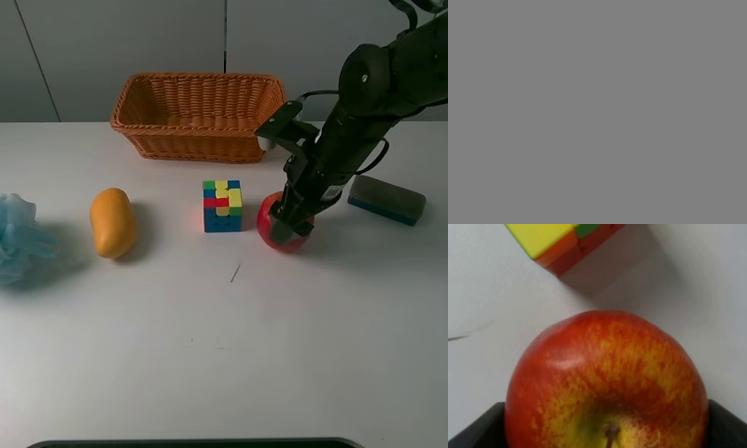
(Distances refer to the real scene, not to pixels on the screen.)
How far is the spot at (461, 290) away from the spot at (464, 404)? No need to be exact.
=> roughly 68 millimetres
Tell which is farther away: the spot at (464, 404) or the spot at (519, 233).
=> the spot at (464, 404)
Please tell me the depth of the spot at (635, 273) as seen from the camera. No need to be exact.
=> roughly 164 millimetres
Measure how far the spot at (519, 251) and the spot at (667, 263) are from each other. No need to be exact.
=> roughly 84 millimetres
